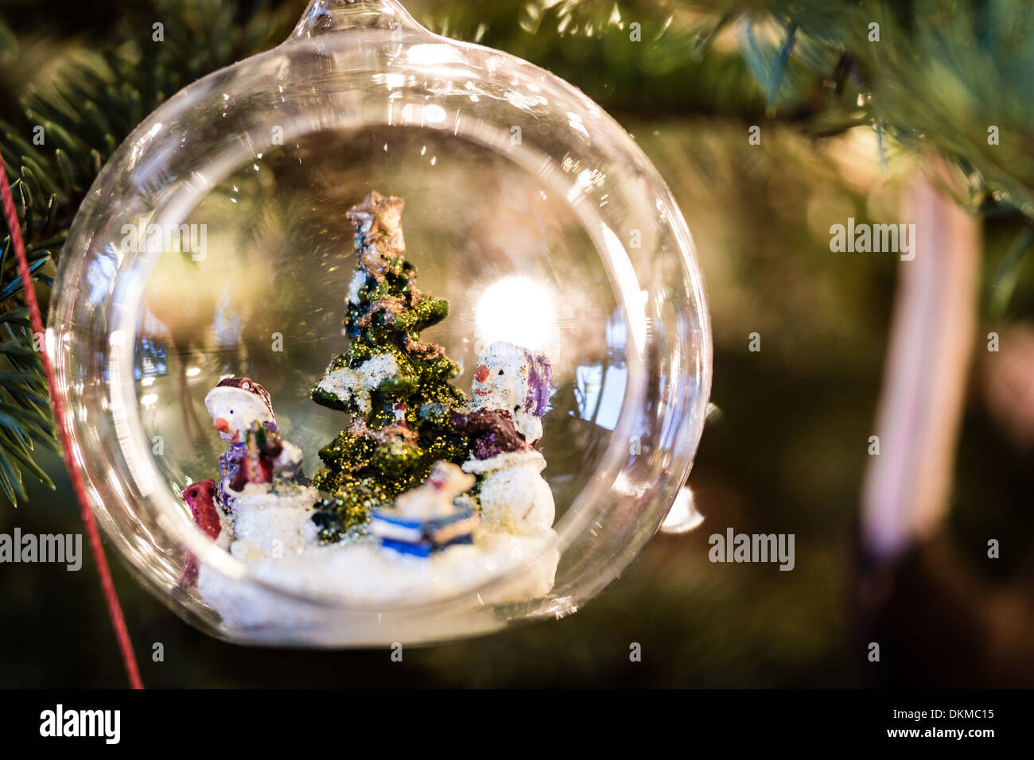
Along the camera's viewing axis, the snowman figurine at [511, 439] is 12.9 cm out.
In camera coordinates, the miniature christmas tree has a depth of 13.1 cm.
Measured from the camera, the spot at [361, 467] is 12.8 cm away.
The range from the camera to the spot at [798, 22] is 10.6 cm.
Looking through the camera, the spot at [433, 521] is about 11.9 cm away.
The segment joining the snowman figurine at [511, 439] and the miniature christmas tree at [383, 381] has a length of 1.7 cm.
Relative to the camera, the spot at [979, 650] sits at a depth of 16.7 cm.
